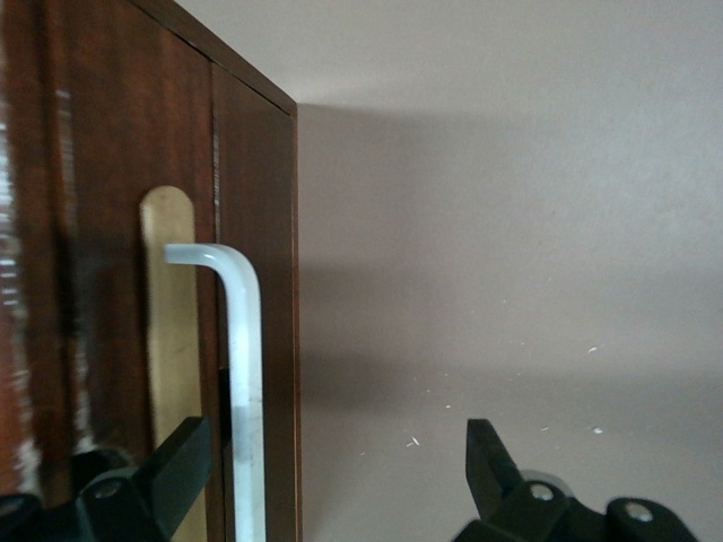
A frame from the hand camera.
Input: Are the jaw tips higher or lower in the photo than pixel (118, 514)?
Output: Higher
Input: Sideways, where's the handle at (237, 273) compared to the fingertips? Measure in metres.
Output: Left 0.032 metres
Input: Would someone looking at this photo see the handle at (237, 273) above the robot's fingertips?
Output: Yes
